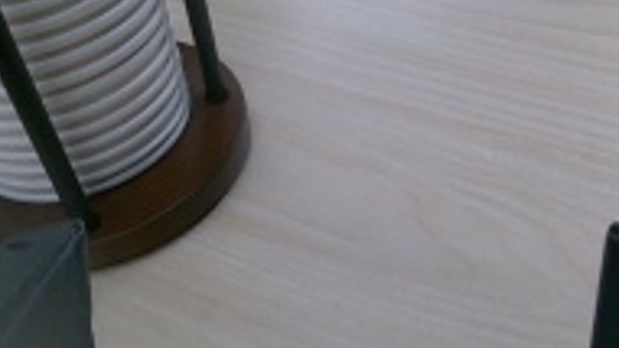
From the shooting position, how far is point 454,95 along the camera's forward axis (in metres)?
0.242

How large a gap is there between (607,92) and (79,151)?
0.549ft

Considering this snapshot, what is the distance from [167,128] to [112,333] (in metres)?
0.064

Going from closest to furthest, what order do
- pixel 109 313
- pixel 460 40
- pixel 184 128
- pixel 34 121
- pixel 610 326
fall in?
pixel 610 326
pixel 34 121
pixel 109 313
pixel 184 128
pixel 460 40

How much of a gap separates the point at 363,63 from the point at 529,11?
69 millimetres

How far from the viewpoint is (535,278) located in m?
0.186

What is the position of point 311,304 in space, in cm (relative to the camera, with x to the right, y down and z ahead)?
(0.0, 3.5, 18.5)

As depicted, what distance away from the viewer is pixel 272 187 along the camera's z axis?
218 millimetres

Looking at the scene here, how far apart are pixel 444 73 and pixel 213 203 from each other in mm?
97

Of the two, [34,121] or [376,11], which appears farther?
[376,11]

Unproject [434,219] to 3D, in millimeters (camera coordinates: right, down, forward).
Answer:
(35, 13, 203)

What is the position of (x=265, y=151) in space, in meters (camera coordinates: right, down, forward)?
(-0.014, -0.007, 0.230)

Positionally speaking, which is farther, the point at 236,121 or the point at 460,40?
the point at 460,40

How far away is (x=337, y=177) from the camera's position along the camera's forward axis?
0.218 meters

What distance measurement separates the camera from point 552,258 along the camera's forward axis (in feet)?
0.624

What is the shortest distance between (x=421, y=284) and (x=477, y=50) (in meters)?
0.107

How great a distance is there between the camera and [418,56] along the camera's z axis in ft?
0.850

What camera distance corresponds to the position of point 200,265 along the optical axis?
198mm

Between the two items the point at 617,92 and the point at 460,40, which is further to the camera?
the point at 460,40

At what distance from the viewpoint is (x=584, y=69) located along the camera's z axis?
0.808 feet

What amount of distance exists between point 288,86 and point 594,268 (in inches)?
4.70

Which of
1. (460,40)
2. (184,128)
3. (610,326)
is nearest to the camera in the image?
(610,326)

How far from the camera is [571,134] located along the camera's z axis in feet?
0.736
